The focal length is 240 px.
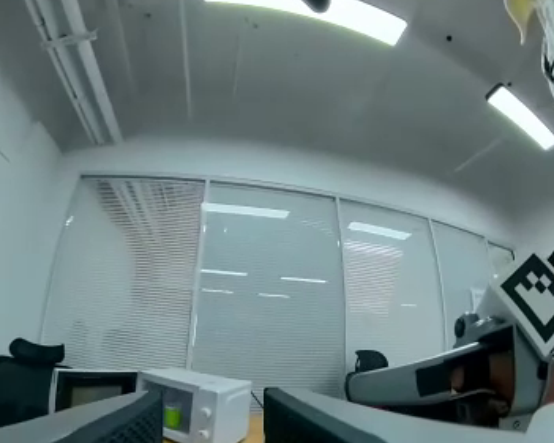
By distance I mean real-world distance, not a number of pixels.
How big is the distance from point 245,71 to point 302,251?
186.1 cm

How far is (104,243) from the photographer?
152.3 centimetres

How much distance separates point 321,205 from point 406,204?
1115 mm

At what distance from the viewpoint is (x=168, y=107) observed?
2303 millimetres

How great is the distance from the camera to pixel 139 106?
2214 millimetres

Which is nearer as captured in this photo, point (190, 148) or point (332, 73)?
point (190, 148)

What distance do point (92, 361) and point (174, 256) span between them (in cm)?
99.6

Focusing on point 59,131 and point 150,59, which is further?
point 150,59

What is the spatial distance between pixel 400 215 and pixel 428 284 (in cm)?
76.0

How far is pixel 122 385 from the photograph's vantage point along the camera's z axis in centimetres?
71.0

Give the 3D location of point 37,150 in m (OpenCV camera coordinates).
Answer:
(-1.885, -0.726, 1.355)

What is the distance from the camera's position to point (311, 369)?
1.544 m

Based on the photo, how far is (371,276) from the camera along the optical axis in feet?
6.834

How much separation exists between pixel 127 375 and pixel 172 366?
0.604m

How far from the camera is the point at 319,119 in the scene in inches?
110.54

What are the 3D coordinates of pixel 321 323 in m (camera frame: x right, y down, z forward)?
(0.363, 0.761, 1.729)

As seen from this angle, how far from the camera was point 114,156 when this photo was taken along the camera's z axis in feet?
6.129

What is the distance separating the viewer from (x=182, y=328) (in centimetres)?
141.0

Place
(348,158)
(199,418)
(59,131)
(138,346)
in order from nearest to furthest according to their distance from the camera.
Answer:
(199,418) < (138,346) < (59,131) < (348,158)

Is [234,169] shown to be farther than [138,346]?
Yes

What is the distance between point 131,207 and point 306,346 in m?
1.775

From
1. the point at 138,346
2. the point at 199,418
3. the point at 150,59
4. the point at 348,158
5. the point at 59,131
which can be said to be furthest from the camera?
the point at 348,158

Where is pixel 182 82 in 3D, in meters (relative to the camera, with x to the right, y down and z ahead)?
(-0.884, -1.479, 2.247)
